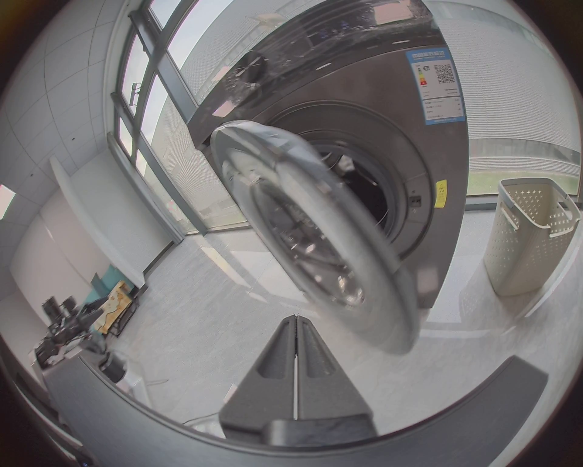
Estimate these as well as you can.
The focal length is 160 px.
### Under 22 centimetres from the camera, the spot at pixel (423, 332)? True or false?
false

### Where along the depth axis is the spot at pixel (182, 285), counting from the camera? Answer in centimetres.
I'd estimate 143.5 centimetres.

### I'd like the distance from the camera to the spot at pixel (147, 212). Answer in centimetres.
It's roughly 258.4 centimetres from the lens.

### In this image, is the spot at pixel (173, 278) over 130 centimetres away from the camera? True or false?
true

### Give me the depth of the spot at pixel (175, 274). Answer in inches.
It's about 69.9 inches away.

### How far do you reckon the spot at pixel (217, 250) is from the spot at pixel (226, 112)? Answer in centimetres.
Around 164.4 centimetres, point to point.

